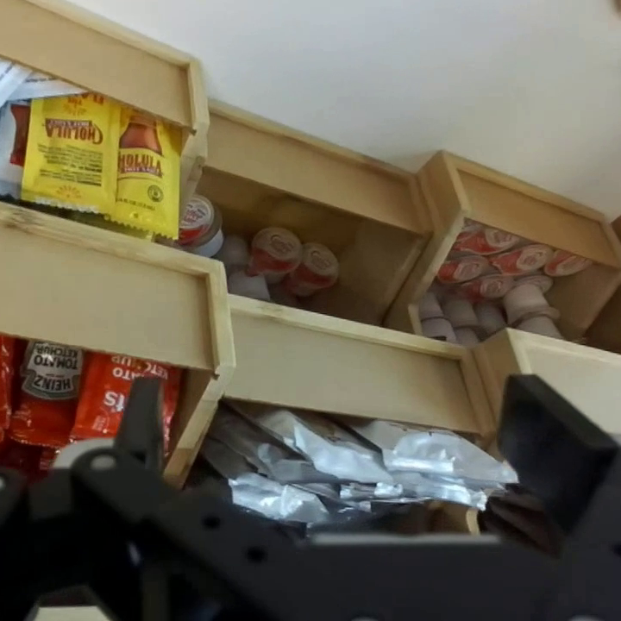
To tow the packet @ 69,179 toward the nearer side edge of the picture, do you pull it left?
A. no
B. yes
B

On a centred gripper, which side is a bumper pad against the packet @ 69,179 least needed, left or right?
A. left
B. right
B

